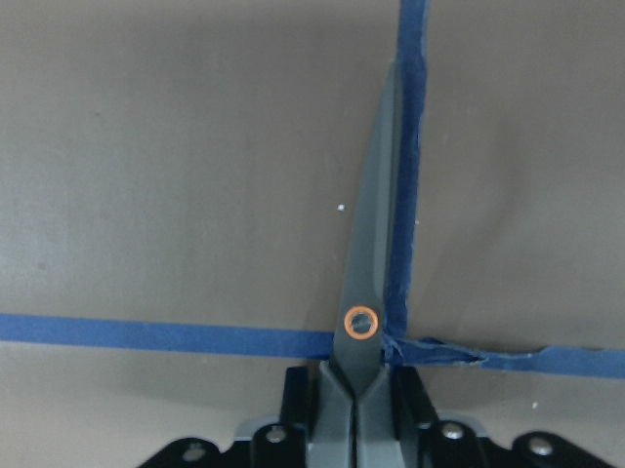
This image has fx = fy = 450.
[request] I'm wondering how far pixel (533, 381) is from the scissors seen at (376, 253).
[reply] 7.4 cm
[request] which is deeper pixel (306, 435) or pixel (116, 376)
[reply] pixel (116, 376)
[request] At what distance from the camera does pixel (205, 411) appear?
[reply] 16.4 cm
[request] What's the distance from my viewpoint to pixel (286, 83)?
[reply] 15.0 cm
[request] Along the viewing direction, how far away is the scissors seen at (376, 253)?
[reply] 14.7 cm
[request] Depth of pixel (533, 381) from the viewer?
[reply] 15.8 cm
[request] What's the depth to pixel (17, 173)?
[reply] 15.7 cm
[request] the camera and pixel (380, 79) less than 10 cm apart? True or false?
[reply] false
